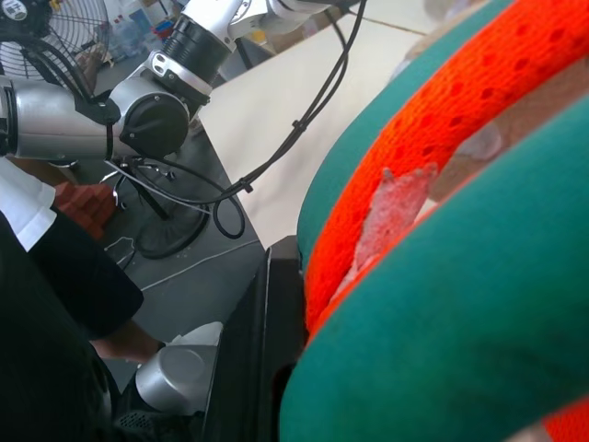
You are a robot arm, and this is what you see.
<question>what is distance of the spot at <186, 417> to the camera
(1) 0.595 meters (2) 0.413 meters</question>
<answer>(2) 0.413 meters</answer>
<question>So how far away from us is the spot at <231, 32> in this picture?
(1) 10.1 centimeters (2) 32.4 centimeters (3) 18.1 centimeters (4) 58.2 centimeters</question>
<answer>(2) 32.4 centimeters</answer>
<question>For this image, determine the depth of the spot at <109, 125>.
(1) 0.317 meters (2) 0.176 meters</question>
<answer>(1) 0.317 meters</answer>
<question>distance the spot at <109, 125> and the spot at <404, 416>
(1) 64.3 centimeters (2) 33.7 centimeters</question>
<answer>(2) 33.7 centimeters</answer>
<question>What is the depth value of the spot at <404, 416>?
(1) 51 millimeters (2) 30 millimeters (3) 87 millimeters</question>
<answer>(1) 51 millimeters</answer>
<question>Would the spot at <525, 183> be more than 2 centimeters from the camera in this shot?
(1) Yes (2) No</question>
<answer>(1) Yes</answer>
